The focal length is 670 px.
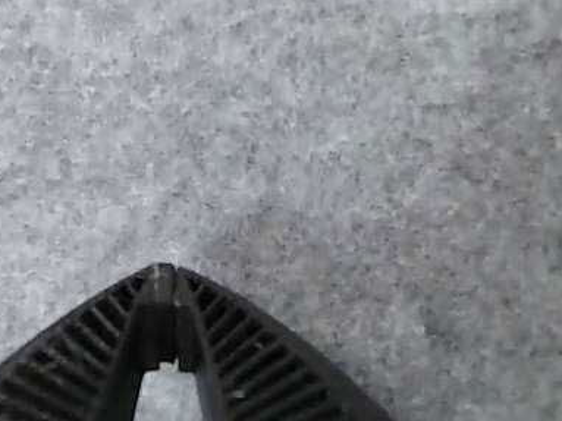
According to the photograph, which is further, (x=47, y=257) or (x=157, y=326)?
(x=47, y=257)

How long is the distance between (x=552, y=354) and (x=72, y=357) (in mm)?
85

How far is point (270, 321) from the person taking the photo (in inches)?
4.22

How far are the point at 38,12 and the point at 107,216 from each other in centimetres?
4.7

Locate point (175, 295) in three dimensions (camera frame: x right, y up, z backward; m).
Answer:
(-0.018, -0.015, -0.115)

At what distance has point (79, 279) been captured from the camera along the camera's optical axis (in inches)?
5.32

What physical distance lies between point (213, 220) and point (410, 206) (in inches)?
1.50

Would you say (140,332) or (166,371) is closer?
(140,332)

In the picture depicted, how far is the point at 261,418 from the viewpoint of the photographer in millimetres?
89

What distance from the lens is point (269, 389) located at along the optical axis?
9.4 centimetres

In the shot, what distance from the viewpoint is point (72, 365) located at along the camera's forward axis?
0.315 ft

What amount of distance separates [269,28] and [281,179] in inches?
1.21

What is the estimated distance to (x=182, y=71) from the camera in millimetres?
135

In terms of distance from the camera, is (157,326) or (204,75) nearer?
(157,326)

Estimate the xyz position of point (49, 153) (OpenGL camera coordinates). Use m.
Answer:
(-0.049, 0.012, -0.136)

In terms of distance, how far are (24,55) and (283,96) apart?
5.7cm

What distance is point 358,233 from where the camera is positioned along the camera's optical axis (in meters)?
0.132

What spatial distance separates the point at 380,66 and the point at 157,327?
6.6 centimetres

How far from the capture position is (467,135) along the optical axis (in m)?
0.131

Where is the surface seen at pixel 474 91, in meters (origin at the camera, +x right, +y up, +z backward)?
(0.036, 0.023, -0.131)

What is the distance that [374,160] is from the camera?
0.434 ft
